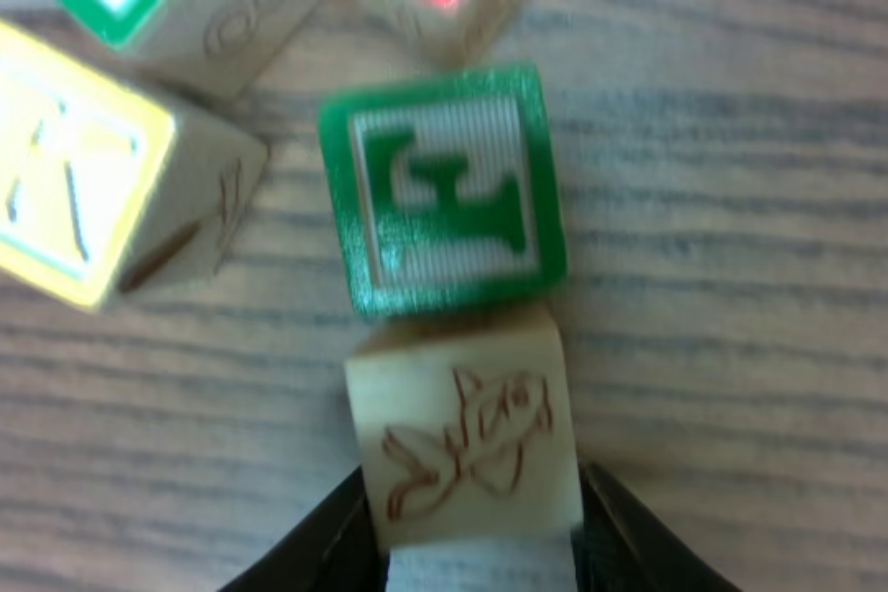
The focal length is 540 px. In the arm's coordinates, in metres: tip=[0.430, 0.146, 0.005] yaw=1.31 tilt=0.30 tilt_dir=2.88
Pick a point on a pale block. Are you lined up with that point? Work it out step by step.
Pale block: pixel (456, 385)
Going straight down, the gripper lands at: (477, 462)
Gap right in the picture ≈ -0.004 m
Gap up in the picture ≈ 0.025 m
Picture right, in the arm's axes = (cos(yaw), sin(yaw)) = (cos(1.31), sin(1.31)) = (0.258, 0.966)
Picture up, in the arm's axes = (-sin(yaw), cos(yaw)) = (-0.966, 0.258)
Move = gap right * picture right + gap up * picture up = -0.004 * (0.258, 0.966) + 0.025 * (-0.966, 0.258) = (-0.025, 0.003) m
New position = tip + move = (0.430, 0.146) + (-0.025, 0.003) = (0.405, 0.149) m
Length of the move = sqrt((-0.025)^2 + 0.003^2) = 0.025 m
Lined up (within 0.02 m)? 0.025 >= 0.02, so no
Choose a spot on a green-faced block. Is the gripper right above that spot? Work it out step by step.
Green-faced block: pixel (438, 148)
Going straight down, the gripper lands at: (477, 462)
Gap right in the picture ≈ -0.005 m
Gap up in the picture ≈ 0.055 m
Picture right, in the arm's axes = (cos(yaw), sin(yaw)) = (cos(1.31), sin(1.31)) = (0.258, 0.966)
Picture up, in the arm's axes = (-sin(yaw), cos(yaw)) = (-0.966, 0.258)
Move = gap right * picture right + gap up * picture up = -0.005 * (0.258, 0.966) + 0.055 * (-0.966, 0.258) = (-0.054, 0.009) m
New position = tip + move = (0.430, 0.146) + (-0.054, 0.009) = (0.376, 0.155) m
Length of the move = sqrt((-0.054)^2 + 0.009^2) = 0.055 m
Lined up (within 0.02 m)? 0.055 >= 0.02, so no
